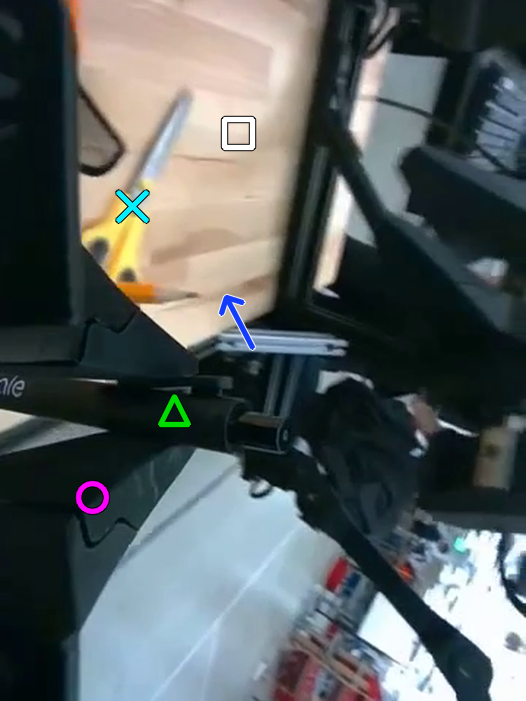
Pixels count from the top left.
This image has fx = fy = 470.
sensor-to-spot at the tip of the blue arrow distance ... 0.505 m
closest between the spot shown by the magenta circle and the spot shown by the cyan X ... The spot shown by the magenta circle
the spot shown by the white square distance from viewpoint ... 0.423 m
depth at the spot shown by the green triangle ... 0.094 m
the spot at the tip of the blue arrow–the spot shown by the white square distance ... 0.160 m
